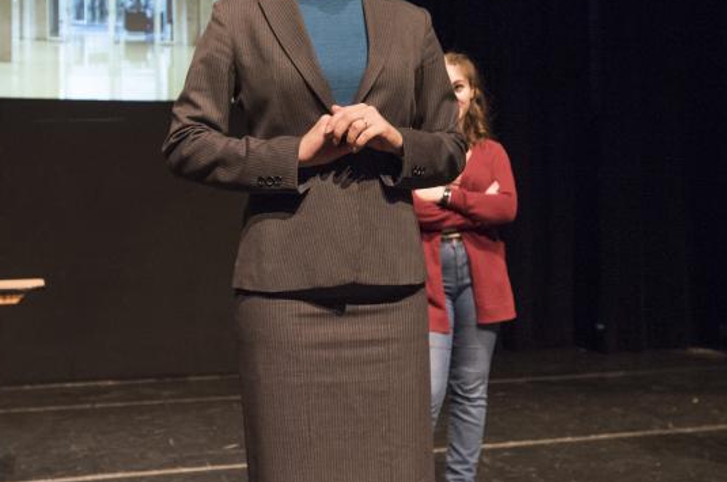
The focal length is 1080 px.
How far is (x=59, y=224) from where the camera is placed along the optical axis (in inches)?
215

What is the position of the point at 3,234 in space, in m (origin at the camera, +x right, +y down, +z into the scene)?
(-1.80, -0.03, 5.36)

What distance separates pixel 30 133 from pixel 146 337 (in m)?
1.21

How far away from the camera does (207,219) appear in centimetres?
570

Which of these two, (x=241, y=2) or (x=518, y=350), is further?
(x=518, y=350)

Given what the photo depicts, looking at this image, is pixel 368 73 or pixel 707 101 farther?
pixel 707 101

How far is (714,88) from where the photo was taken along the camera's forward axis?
21.9 feet

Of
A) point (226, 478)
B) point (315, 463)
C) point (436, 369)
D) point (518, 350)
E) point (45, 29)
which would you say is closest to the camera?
point (315, 463)

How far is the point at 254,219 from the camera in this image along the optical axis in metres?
1.50

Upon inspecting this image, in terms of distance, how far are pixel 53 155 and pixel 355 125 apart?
4335mm

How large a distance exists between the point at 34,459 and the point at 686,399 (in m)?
2.95

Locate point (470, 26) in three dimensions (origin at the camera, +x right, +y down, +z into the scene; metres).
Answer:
(0.62, -1.25, 6.23)

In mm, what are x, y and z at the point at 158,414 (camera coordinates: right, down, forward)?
(-907, 766, 4793)

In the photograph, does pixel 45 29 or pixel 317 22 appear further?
pixel 45 29

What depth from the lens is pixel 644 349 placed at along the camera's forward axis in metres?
6.62

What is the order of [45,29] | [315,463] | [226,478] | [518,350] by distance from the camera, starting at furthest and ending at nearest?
[518,350] → [45,29] → [226,478] → [315,463]

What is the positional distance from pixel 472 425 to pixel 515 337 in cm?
340

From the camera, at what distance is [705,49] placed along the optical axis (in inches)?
262

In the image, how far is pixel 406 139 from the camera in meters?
1.47

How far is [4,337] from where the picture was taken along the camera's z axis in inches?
212

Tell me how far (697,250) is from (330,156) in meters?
5.92

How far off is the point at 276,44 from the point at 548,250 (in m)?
5.19

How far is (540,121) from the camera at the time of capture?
648 cm
